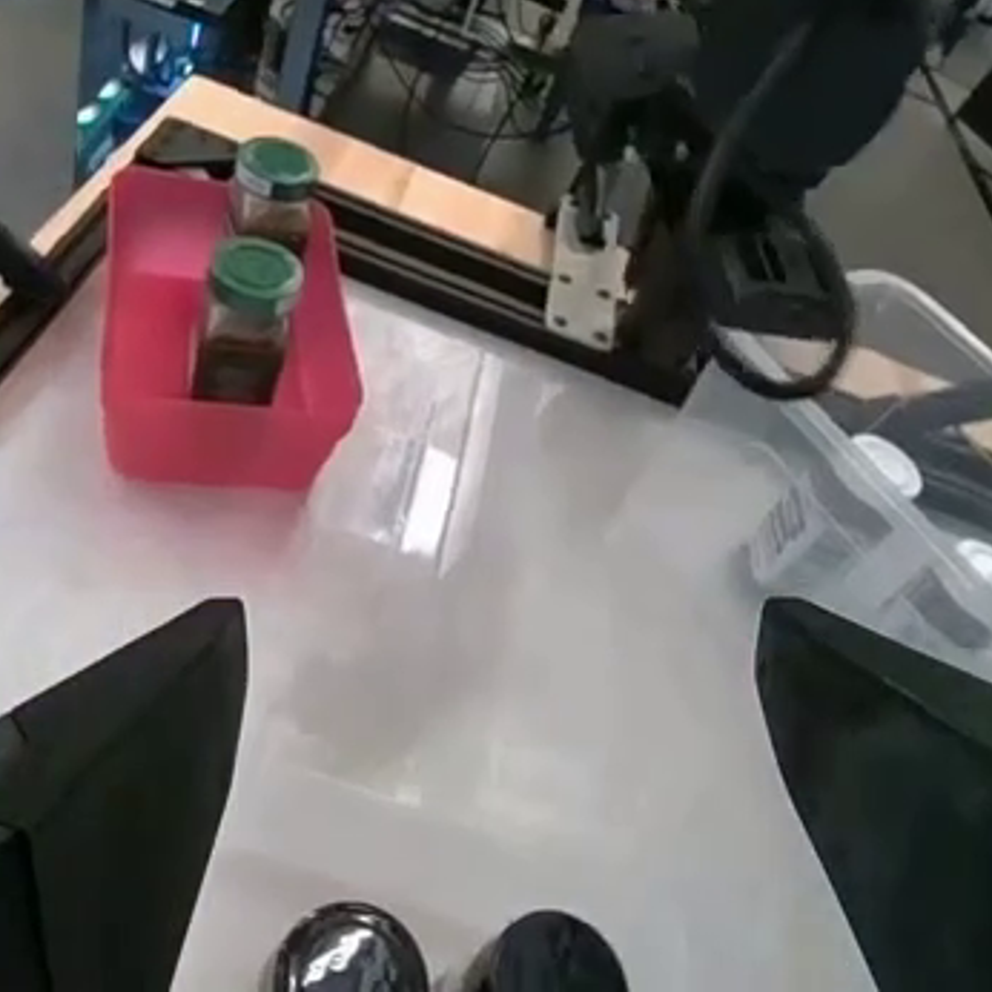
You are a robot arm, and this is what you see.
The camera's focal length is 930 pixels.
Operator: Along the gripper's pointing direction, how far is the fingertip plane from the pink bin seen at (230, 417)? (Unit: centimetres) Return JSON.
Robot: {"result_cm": 33.6}
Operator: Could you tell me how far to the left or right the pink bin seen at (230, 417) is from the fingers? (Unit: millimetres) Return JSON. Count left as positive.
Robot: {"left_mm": 106}
